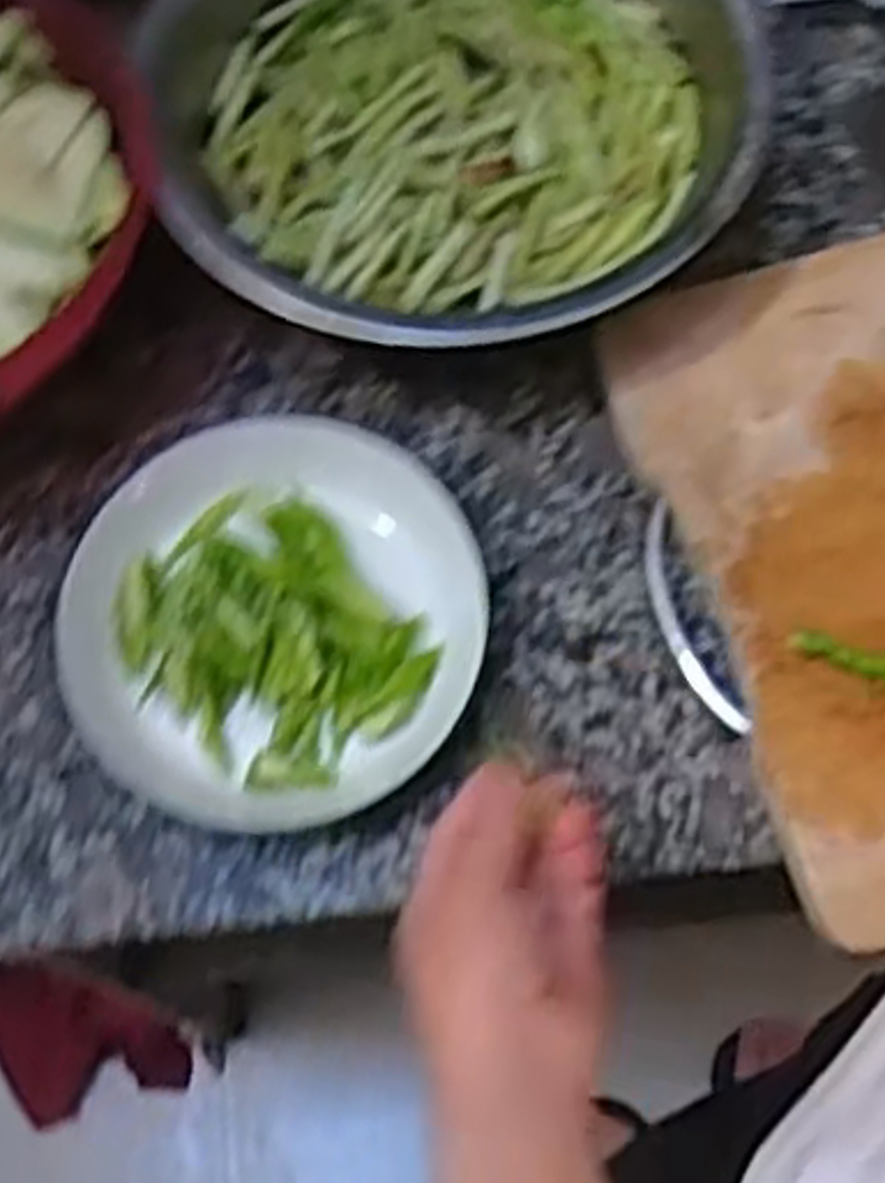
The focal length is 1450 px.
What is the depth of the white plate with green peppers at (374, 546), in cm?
59.7
